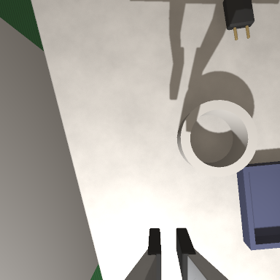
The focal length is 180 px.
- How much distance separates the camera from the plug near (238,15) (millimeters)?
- Somewhere near 255 millimeters.
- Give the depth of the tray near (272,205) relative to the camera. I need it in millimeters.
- Looks like 257 millimeters.
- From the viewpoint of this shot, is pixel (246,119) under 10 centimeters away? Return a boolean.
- False
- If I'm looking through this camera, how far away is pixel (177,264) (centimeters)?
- It's 27.6 centimeters away.
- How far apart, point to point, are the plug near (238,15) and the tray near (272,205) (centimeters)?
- About 29.5 centimeters, straight-line.
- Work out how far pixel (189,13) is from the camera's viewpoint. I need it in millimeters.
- 277 millimeters, roughly.
